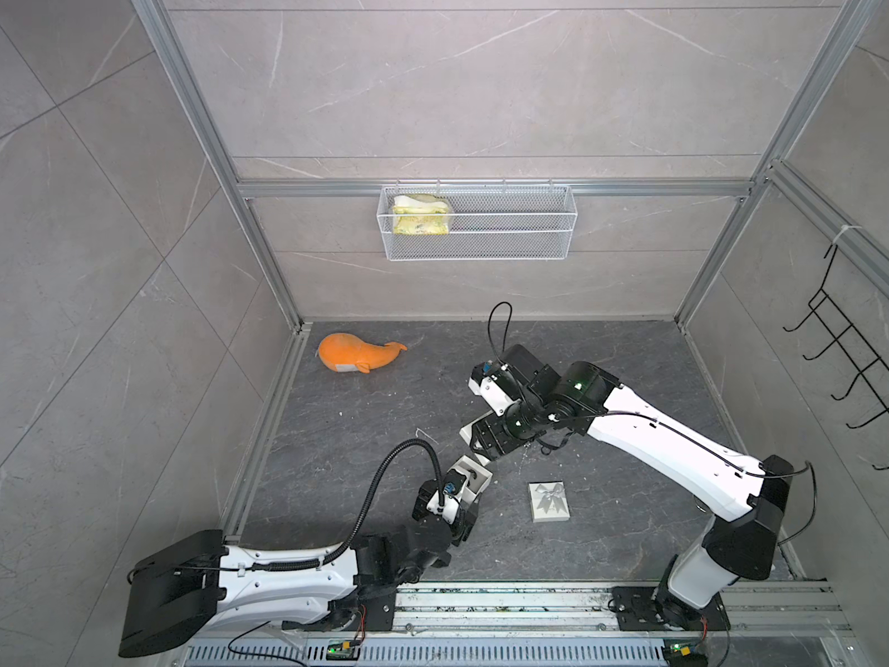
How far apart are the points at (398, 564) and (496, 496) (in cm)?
34.2
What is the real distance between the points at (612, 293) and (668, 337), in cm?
20.8
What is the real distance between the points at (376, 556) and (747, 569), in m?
0.48
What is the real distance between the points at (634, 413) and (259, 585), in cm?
48.7
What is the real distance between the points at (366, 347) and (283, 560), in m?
0.63
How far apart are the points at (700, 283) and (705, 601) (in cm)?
83.8
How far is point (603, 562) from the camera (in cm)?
80.5
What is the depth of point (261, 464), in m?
0.96
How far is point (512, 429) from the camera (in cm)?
61.9
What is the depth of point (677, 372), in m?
1.11
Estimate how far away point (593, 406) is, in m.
0.48
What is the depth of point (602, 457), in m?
0.95
